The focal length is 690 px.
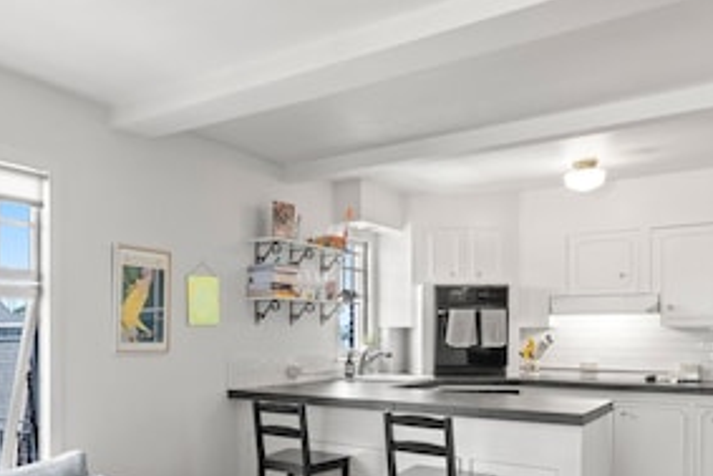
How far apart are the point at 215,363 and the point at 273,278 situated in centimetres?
75

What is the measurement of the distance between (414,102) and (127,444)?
2457 mm

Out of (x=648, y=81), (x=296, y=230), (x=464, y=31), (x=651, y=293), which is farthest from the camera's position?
(x=651, y=293)

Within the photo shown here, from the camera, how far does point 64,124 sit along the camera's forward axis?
3.47 meters

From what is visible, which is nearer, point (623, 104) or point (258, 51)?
point (258, 51)

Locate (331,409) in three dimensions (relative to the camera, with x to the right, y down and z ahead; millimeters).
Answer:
(-169, 1058, 4239)

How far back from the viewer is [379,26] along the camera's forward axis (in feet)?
10.00

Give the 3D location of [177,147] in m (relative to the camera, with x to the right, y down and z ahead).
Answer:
(-1.12, -0.55, 4.26)

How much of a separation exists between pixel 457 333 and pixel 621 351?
1.32 metres

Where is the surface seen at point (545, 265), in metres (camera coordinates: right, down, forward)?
(1.56, 0.29, 6.62)

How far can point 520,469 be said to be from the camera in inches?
145

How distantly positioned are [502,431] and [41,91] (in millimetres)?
2919

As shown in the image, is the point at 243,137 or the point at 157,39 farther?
the point at 243,137

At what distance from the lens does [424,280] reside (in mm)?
6561

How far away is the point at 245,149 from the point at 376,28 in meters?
2.01

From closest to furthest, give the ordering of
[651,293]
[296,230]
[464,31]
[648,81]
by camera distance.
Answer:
[464,31], [648,81], [296,230], [651,293]

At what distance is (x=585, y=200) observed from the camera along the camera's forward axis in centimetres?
656

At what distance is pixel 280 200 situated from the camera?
523 centimetres

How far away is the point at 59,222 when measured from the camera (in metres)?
3.35

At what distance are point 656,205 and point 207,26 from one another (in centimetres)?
450

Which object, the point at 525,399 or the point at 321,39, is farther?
the point at 525,399

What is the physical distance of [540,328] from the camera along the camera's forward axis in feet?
21.8

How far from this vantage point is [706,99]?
401cm
